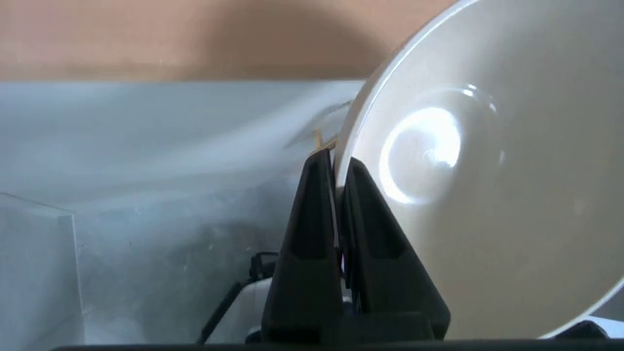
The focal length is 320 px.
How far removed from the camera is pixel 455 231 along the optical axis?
0.162 metres

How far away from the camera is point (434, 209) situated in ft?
0.536

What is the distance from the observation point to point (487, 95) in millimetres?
148

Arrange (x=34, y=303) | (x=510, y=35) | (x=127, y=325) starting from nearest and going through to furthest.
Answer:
(x=510, y=35)
(x=34, y=303)
(x=127, y=325)

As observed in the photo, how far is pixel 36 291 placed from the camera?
1.684 feet

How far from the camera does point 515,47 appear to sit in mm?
131

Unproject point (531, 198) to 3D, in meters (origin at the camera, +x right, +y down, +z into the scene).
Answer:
(0.107, 0.009, 0.154)

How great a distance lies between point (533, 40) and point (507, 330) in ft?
0.401

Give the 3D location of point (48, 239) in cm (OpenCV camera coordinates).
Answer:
(-48.3, 11.0, 57.9)

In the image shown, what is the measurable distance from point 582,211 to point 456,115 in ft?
0.230

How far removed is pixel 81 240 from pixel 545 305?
34.44 inches

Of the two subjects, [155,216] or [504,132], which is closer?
[504,132]

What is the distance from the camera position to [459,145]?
15.8cm

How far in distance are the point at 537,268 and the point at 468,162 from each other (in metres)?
0.058

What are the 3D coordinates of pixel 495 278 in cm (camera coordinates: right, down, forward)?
(8.8, 4.7, 15.1)

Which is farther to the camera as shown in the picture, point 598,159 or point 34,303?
point 34,303

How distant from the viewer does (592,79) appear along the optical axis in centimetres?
13.0

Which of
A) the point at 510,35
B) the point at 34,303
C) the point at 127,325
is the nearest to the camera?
the point at 510,35

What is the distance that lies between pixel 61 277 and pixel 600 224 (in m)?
0.815

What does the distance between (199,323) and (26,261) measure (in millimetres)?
443

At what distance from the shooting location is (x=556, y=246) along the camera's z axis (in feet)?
0.483

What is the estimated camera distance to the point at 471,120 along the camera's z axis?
154 millimetres
